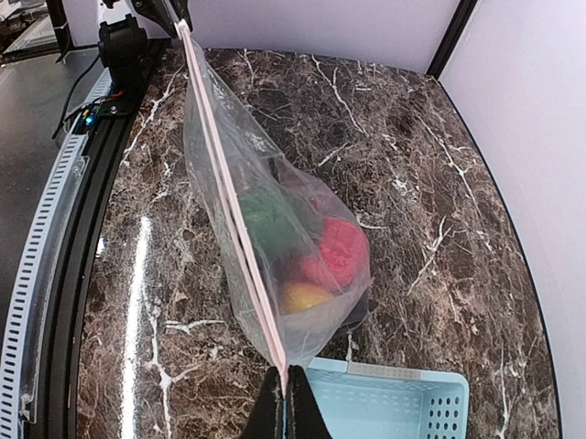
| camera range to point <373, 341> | 36.2 centimetres |
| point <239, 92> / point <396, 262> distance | 41.8 centimetres |
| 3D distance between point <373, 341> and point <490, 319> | 20.8 centimetres |
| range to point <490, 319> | 39.4 centimetres |
